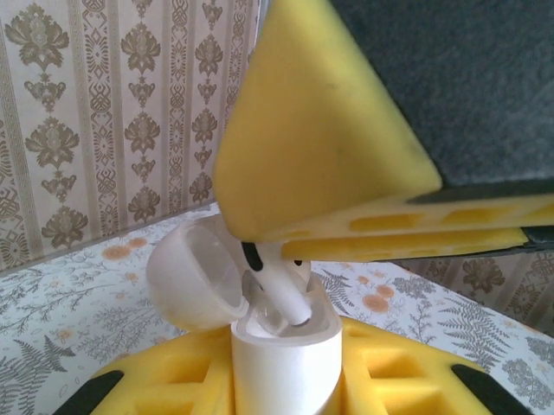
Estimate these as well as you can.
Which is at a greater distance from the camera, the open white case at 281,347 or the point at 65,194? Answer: the point at 65,194
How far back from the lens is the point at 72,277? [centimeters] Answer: 46.3 centimeters
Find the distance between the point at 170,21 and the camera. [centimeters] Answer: 54.5 centimeters
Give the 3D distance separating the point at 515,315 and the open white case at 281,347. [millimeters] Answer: 687 millimeters
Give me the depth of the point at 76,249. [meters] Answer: 0.538 meters
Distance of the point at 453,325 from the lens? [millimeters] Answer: 493 millimeters
